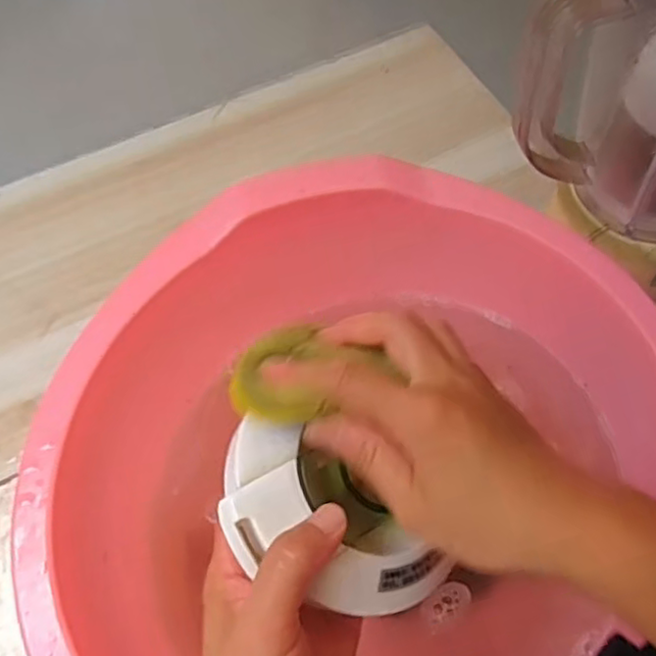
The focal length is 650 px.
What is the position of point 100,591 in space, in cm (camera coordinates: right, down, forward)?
(-12.0, 14.4, 36.7)

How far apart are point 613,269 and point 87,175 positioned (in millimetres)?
516

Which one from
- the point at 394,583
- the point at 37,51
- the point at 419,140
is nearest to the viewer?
the point at 394,583

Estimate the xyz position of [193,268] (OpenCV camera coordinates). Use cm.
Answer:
(-8.1, -3.6, 43.7)

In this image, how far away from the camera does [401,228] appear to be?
45.0cm

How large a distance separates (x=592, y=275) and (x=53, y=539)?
0.33 m

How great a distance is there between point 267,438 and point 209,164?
0.45 m

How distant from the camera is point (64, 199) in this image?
26.65 inches

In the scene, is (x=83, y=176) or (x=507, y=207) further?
(x=83, y=176)

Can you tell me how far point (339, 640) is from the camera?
28.2cm

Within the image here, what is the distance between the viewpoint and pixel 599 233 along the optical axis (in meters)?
0.39

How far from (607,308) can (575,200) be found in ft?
0.25

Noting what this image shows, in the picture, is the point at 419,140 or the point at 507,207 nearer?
the point at 507,207

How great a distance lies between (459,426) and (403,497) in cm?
3.9

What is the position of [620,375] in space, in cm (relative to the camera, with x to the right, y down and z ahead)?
(18.7, 3.0, 38.6)

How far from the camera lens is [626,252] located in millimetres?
391

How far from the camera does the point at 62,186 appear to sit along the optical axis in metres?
0.68

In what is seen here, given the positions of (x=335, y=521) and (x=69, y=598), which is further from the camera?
(x=69, y=598)

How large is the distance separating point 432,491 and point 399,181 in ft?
0.79

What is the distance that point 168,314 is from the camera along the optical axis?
435 mm

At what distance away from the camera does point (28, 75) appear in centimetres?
170.6

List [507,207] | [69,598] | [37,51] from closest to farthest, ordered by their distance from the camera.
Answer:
1. [69,598]
2. [507,207]
3. [37,51]

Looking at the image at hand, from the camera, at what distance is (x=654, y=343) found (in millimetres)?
352
